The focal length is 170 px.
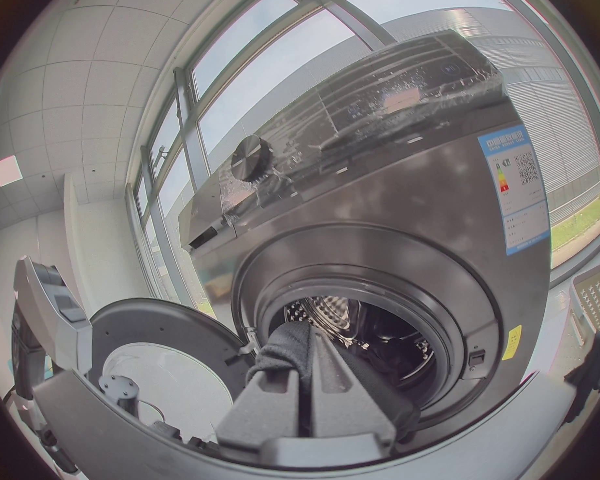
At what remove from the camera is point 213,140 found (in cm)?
120.9

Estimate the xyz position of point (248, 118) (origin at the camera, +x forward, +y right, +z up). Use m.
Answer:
(1.010, -0.363, 0.859)

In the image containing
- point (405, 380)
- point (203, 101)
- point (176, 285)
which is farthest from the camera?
point (176, 285)

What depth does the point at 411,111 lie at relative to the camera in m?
0.10

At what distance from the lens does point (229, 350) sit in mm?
285

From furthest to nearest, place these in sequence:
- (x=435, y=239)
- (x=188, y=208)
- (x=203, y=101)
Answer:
(x=203, y=101)
(x=188, y=208)
(x=435, y=239)

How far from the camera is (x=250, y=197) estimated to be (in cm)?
21.1

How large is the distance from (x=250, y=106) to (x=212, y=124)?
0.48 m

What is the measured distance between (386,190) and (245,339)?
1.266ft

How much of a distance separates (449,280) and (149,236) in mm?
3938

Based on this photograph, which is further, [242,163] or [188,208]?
[188,208]

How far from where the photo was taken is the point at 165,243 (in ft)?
6.72

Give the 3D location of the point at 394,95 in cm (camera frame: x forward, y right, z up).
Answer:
(10.9, 8.4, 12.9)

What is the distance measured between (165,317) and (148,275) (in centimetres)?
352.6

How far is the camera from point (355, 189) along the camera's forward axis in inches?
6.05

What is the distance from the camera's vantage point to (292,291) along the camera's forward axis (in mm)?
230

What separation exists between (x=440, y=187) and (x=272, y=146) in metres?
0.18

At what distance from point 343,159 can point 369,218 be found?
0.06m

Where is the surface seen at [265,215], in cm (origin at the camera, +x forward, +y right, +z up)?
(21.3, -4.4, 3.2)

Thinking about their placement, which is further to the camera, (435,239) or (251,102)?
(251,102)

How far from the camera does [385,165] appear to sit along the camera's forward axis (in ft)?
0.44

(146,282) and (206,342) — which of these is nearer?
(206,342)

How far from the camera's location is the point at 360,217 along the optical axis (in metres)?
0.16
